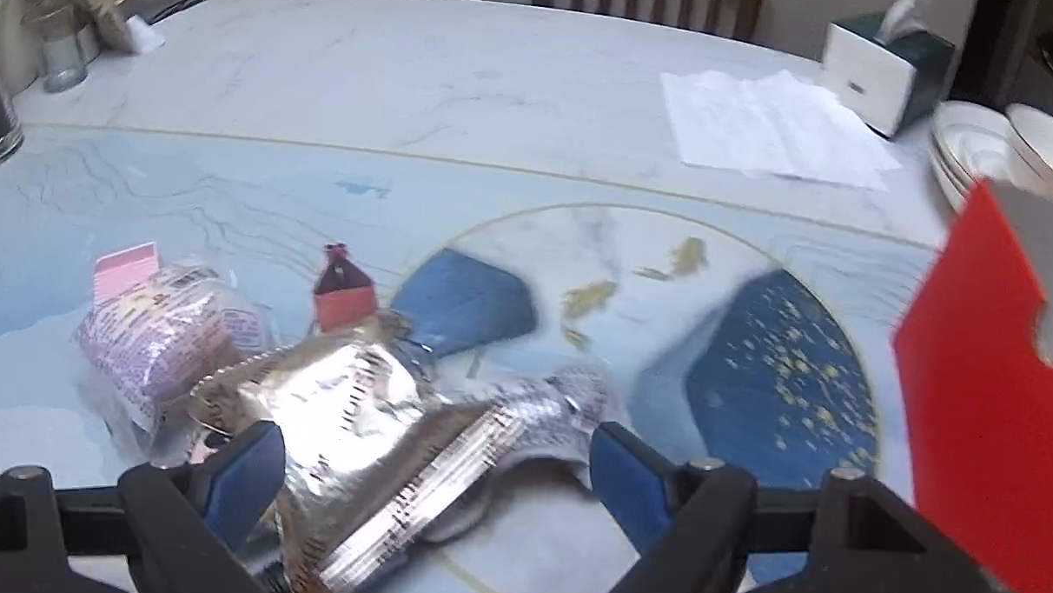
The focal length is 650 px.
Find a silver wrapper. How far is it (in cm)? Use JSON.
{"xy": [379, 455], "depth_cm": 20.0}
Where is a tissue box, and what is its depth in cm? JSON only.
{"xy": [890, 86], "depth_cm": 41.6}
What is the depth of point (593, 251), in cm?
34.1
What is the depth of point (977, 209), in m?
0.211
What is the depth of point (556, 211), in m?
0.366
